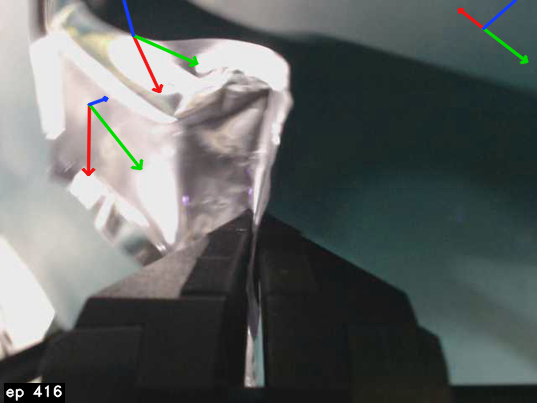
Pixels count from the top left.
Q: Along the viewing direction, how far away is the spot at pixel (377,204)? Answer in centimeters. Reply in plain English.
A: Roughly 14.5 cm.
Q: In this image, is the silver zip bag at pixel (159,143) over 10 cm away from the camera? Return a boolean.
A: True
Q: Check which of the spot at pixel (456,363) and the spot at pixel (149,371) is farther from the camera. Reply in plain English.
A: The spot at pixel (456,363) lies farther out.
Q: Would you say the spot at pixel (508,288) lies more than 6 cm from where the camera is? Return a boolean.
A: True
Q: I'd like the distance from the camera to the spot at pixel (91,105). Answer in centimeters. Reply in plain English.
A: 21.3 cm or so.
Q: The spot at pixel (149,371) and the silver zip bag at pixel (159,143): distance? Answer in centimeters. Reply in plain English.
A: 12.1 cm or so.
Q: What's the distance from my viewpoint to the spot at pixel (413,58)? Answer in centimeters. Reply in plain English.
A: Roughly 12.2 cm from the viewpoint.
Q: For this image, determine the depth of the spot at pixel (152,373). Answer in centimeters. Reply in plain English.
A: It's about 7.8 cm away.
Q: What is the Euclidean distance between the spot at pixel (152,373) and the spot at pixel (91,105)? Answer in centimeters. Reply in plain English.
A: About 15.8 cm, straight-line.
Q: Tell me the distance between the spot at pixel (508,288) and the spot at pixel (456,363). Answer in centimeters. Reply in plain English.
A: Roughly 3.1 cm.
